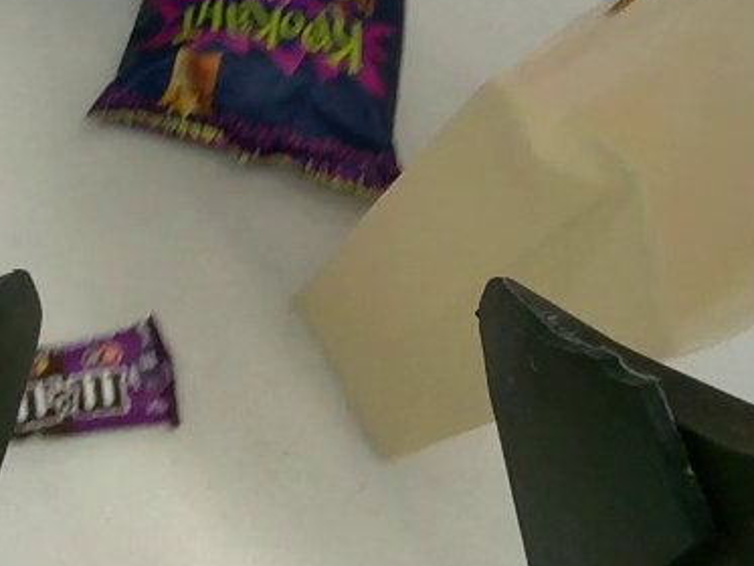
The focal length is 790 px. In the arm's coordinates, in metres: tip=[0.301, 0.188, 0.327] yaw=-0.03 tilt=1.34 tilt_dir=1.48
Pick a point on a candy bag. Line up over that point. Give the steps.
Candy bag: at (265, 43)
Spot straight below the gripper: (142, 483)
Offset right in the image ≈ 0.049 m
Offset up in the image ≈ 0.249 m
Image right, in the arm's axes = (cos(yaw), sin(yaw)) = (cos(-0.03), sin(-0.03)) = (1.000, -0.030)
Image up, in the arm's axes = (-sin(yaw), cos(yaw)) = (0.030, 1.000)
Move = offset right × image right + offset up × image up = 0.049 × (1.000, -0.030) + 0.249 × (0.030, 1.000) = (0.056, 0.248) m
Goal = tip + move = (0.301, 0.188) + (0.056, 0.248) = (0.357, 0.436) m
Distance to move = √(0.056² + 0.248²) = 0.254 m
Lined up before moving (within 0.02 m)? 0.254 ≥ 0.02, so no
